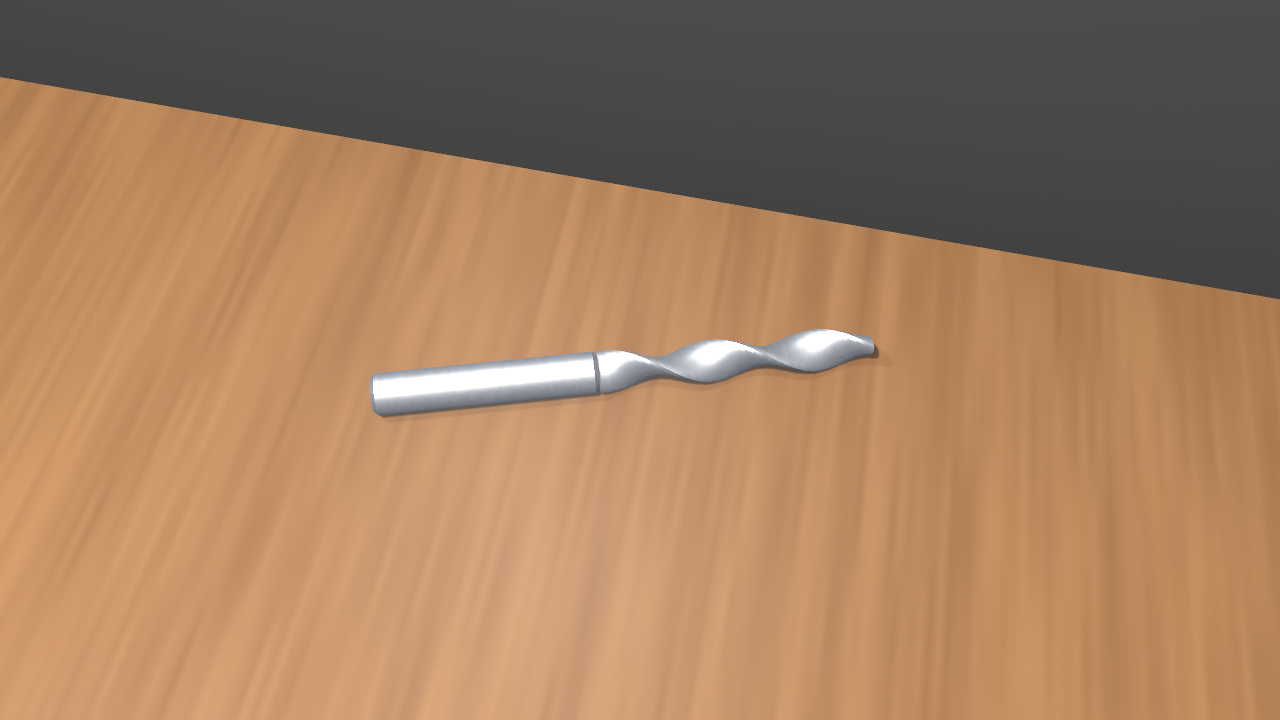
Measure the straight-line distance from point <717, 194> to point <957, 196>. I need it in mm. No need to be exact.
Close to 41 mm.

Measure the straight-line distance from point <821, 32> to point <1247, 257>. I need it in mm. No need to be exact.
Close to 79 mm.

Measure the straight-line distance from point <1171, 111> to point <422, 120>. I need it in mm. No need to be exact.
Close to 125 mm.

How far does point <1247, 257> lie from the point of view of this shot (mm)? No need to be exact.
Point <1247, 257> sits about 226 mm away.

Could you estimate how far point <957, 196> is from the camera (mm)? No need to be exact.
Roughly 232 mm.

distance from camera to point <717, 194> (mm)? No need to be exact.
246 mm, roughly.

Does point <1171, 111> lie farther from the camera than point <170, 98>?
nope

